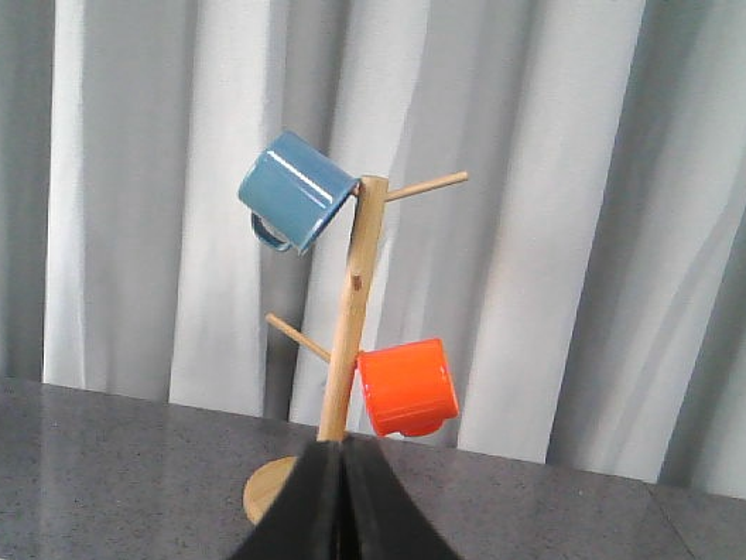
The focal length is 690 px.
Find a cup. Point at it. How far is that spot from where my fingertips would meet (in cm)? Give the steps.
Where the fingertips would meet: at (356, 514), depth ≈ 11.7 cm
Cup: at (294, 190), depth ≈ 50.0 cm
Forward = object depth − fingertip depth = 50.0 − 11.7 = 38.3 cm
Right of the fingertips ≈ -3.5 cm
Down from the fingertips ≈ -12.7 cm
Straight-line distance = √(forward² + right² + down²) = √(38.3² + (-3.5)² + (-12.7)²) = 40.5 cm
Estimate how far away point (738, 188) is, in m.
0.62
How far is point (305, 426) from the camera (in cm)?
74.3
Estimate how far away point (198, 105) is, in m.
0.66
